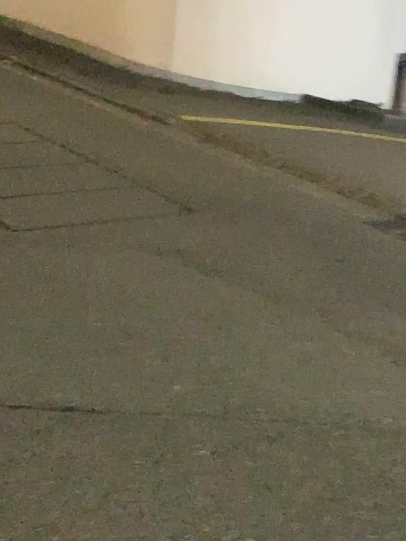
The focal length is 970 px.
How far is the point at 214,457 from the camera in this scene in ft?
10.3

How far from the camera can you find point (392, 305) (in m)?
4.60

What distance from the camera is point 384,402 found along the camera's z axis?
3.66 m

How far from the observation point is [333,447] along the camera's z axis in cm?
329

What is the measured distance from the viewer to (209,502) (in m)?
2.90

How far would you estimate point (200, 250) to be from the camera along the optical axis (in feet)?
16.3

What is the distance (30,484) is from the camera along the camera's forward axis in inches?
113

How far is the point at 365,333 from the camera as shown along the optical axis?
4.24 metres
